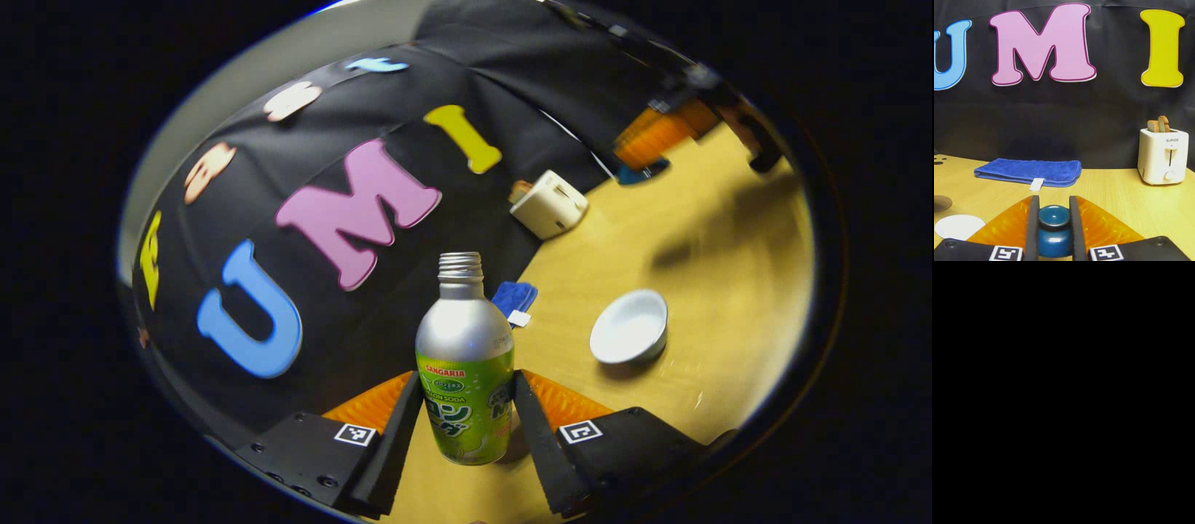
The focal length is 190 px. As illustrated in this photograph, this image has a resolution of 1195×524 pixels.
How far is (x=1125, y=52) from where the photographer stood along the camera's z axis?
21.65 inches

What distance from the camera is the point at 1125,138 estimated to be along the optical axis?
66.1 cm

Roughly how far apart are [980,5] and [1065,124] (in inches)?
27.17

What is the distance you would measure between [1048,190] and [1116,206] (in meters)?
0.212

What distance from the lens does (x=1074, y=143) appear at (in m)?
0.695

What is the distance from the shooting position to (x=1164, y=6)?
448 millimetres

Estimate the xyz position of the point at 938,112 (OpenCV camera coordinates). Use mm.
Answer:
(-598, -88, 741)

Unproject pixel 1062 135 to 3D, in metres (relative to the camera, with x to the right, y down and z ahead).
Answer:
(-0.006, 0.020, 0.691)

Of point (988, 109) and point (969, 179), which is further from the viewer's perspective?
point (988, 109)

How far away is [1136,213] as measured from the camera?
357 millimetres

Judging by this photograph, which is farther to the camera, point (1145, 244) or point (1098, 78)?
point (1098, 78)

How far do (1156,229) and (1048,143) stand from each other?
1.698ft

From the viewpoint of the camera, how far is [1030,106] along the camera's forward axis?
67.2 cm

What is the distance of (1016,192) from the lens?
508 mm

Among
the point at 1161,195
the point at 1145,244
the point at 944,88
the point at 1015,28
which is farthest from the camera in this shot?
the point at 944,88

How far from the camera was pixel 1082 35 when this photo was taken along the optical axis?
0.555m

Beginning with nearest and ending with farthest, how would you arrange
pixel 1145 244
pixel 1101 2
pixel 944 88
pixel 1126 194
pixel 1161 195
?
1. pixel 1145 244
2. pixel 1161 195
3. pixel 1126 194
4. pixel 1101 2
5. pixel 944 88

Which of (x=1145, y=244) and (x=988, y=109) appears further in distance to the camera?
(x=988, y=109)

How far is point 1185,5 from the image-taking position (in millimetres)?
418

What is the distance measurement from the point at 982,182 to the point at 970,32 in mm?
669

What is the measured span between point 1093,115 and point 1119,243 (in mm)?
591

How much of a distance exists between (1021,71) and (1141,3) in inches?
20.86

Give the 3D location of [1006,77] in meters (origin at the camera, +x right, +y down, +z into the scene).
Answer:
(-0.215, -0.224, 0.645)
